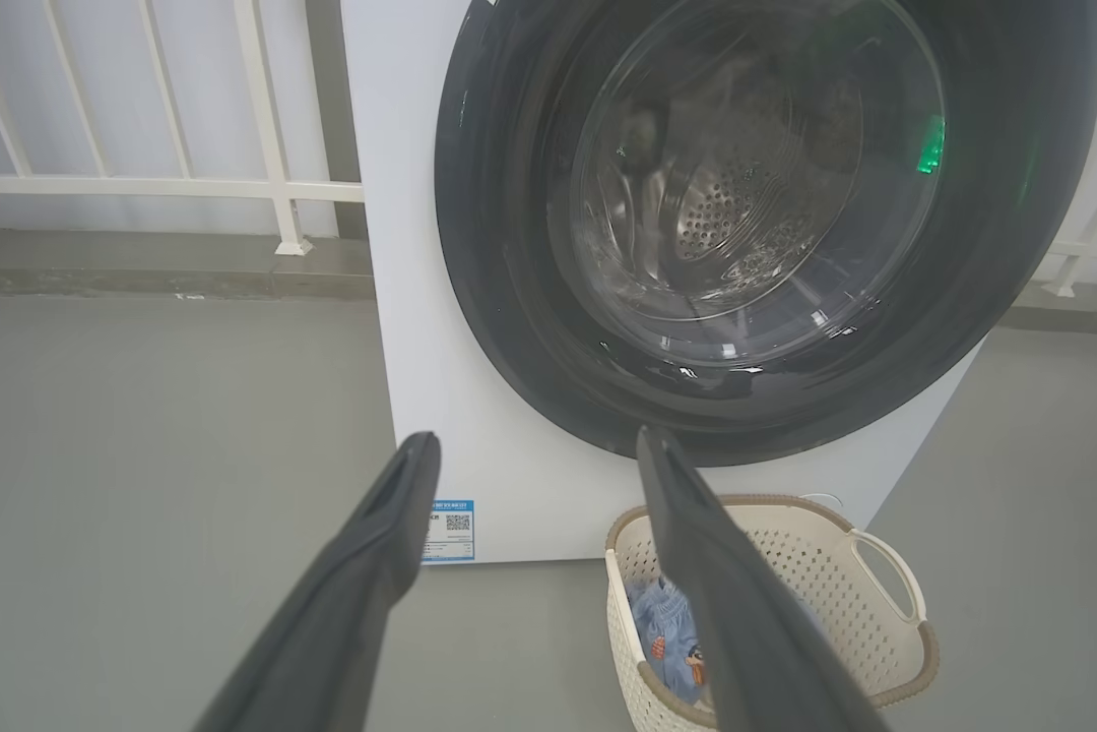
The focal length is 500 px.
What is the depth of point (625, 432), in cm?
45.2
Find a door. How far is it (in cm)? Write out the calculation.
Location: (504, 263)
Edges: (439, 233), (1055, 233)
Size in the image = 1055 - 439 = 616 px
Real size ≈ 46.4 cm
Depth = focal length * real size / size in the image = 500 * 46.4 / 616 = 37.7 cm
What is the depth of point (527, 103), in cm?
31.9
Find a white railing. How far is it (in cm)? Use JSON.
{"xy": [127, 185], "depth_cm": 102.8}
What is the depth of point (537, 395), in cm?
42.3
